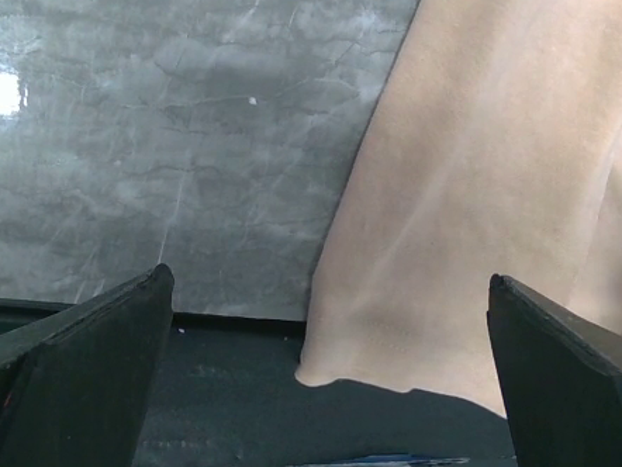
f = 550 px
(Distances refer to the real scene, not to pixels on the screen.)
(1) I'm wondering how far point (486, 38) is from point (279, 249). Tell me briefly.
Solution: Somewhere around 4.3 inches.
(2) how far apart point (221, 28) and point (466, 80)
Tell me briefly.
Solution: Looks like 3.6 inches.
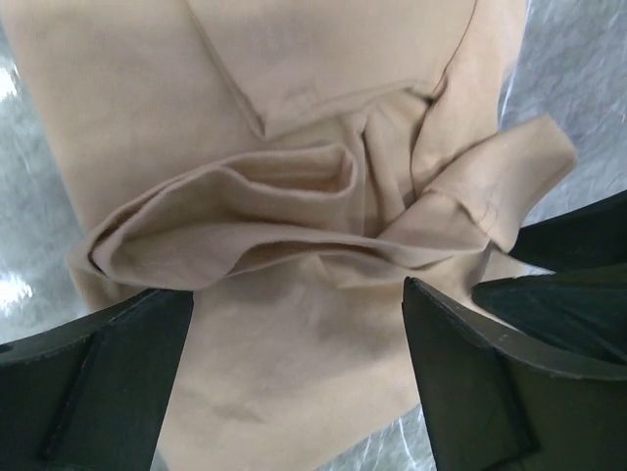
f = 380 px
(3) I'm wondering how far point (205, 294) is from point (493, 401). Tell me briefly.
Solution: Somewhere around 4.5 inches.
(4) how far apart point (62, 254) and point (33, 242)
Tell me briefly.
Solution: Looks like 0.4 inches.
